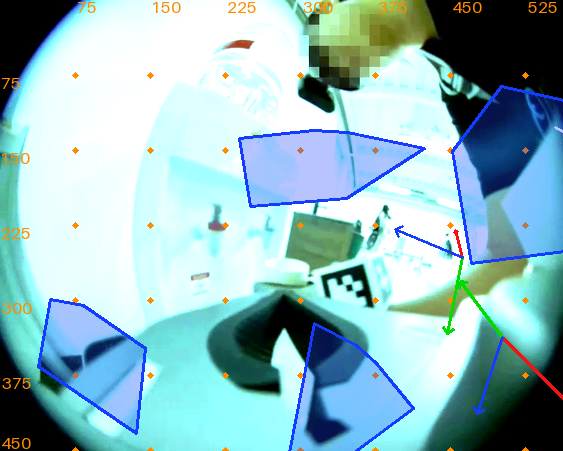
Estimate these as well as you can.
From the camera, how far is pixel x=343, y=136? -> 2.24 m
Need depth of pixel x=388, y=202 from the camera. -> 3.95 m
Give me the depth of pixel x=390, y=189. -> 3.83 m
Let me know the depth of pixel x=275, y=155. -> 0.23 m
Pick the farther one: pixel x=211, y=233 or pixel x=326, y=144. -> pixel x=326, y=144
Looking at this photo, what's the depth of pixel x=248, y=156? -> 0.18 m
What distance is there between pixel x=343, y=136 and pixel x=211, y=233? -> 3.05 m
